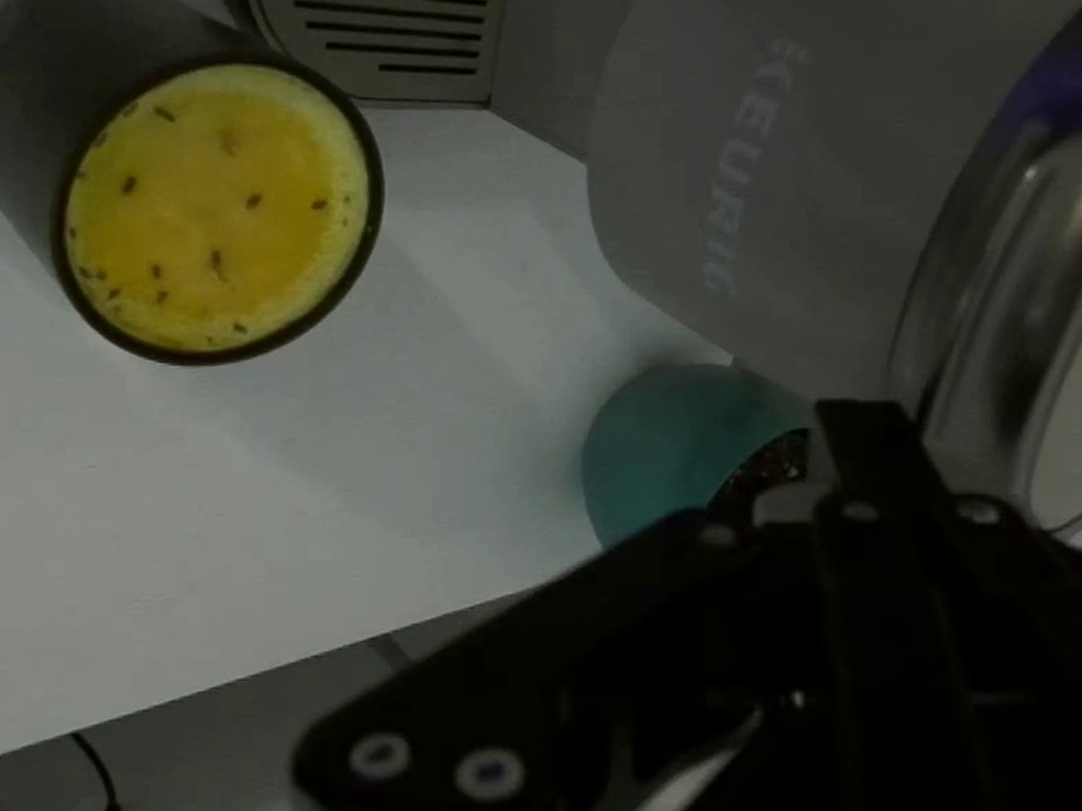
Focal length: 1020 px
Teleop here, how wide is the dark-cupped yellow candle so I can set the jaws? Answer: ~8.2 centimeters
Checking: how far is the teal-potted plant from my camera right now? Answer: ~57.0 centimeters
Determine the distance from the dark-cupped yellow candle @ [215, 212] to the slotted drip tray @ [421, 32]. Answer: ~13.0 centimeters
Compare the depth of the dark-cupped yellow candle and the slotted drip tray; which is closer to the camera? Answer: the dark-cupped yellow candle
